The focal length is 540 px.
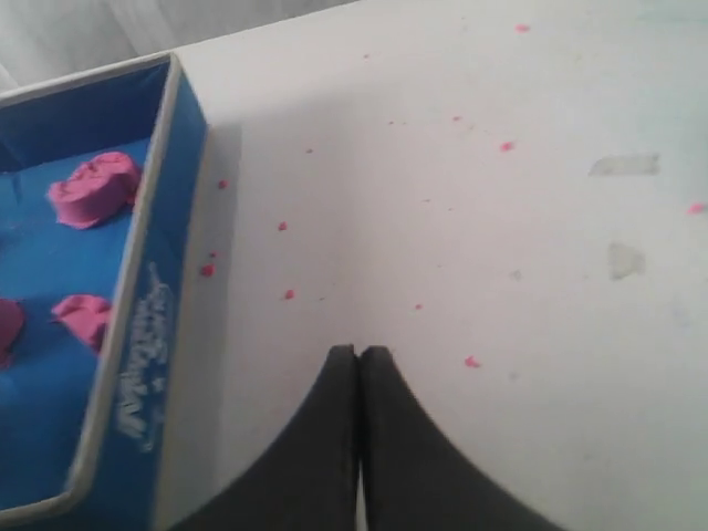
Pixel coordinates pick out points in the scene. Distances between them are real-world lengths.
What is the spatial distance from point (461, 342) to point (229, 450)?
16.3cm

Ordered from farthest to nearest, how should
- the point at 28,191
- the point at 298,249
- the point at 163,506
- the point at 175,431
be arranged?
1. the point at 28,191
2. the point at 298,249
3. the point at 175,431
4. the point at 163,506

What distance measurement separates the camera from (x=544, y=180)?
1.448ft

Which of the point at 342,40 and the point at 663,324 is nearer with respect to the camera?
the point at 663,324

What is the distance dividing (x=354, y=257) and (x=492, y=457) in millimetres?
177

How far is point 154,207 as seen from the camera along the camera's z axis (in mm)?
390

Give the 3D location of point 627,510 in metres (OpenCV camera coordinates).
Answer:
(0.142, 0.139, 0.283)

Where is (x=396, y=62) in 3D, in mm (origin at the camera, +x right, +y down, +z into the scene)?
(48, -193, 592)

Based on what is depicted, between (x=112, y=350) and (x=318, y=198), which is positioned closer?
(x=112, y=350)

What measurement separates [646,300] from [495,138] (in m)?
0.191

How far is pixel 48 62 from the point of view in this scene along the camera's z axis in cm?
79.3

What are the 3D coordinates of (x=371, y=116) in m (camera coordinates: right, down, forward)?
(0.019, -0.122, 0.538)

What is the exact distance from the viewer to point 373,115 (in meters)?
0.539

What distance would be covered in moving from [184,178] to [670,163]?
0.392 metres

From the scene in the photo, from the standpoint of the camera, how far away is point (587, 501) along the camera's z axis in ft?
0.949

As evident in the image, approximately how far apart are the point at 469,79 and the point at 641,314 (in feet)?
0.956

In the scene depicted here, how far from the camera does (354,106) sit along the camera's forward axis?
1.820 feet

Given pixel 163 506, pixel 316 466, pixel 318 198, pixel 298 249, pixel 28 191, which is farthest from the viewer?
pixel 28 191

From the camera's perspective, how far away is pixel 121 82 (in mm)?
514

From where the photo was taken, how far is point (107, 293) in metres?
0.445

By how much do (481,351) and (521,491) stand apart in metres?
0.087

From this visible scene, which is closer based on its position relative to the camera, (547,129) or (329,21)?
(547,129)

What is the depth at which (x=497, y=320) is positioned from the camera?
0.368 meters
